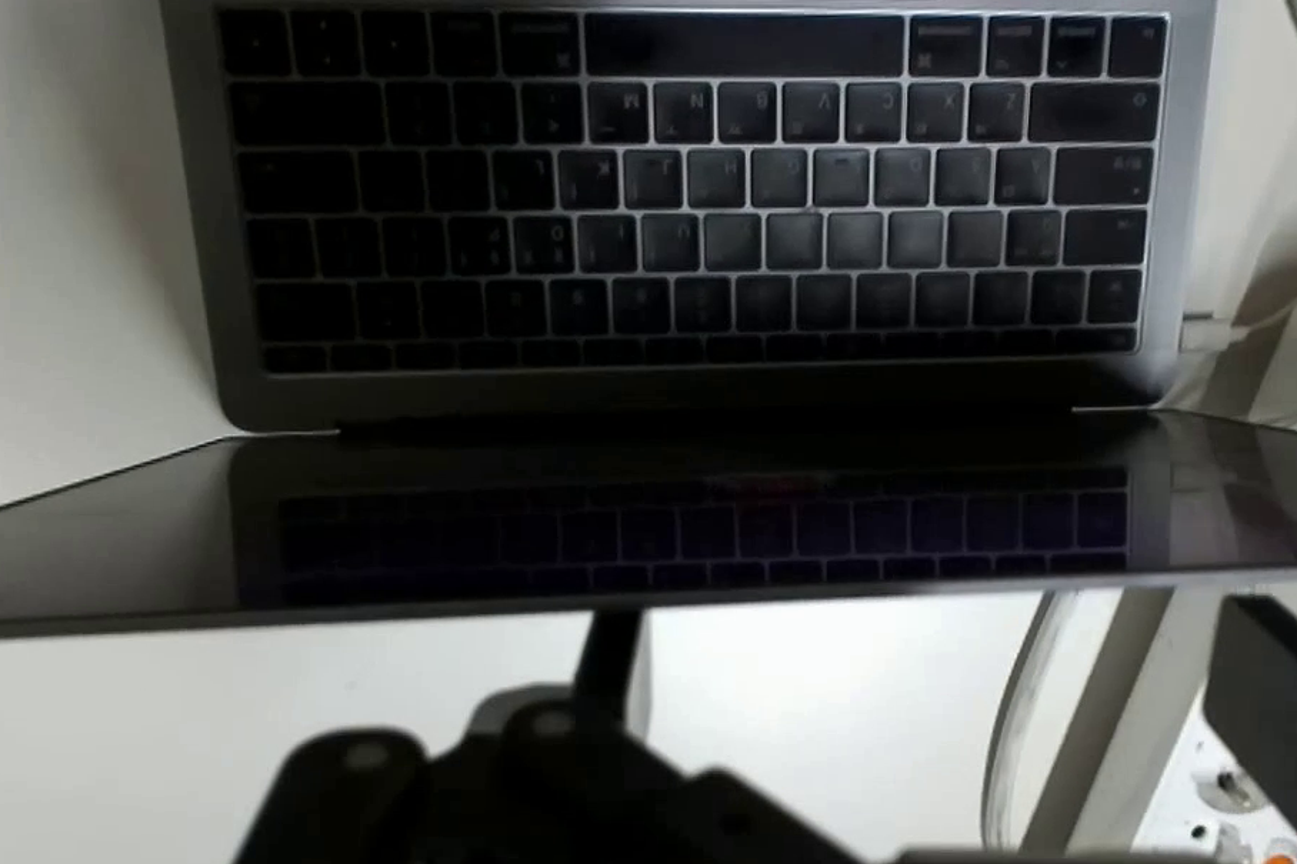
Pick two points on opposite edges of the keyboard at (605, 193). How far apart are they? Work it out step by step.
Real span ≈ 27.5 cm
Opposite edges: (239, 191), (1150, 198)
Span in pixels = √((1150 − 239)² + (198 − 191)²) = 911 px
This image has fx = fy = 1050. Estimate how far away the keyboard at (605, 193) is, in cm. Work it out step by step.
Distance = focal length × real span / span in pixels = 1050 × 27.5 / 911 = 31.7 cm
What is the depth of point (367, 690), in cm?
35.8
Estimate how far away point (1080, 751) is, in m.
0.396
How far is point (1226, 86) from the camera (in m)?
0.331
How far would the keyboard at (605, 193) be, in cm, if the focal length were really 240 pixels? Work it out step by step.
Distance = focal length × real span / span in pixels = 240 × 27.5 / 911 = 7.2 cm
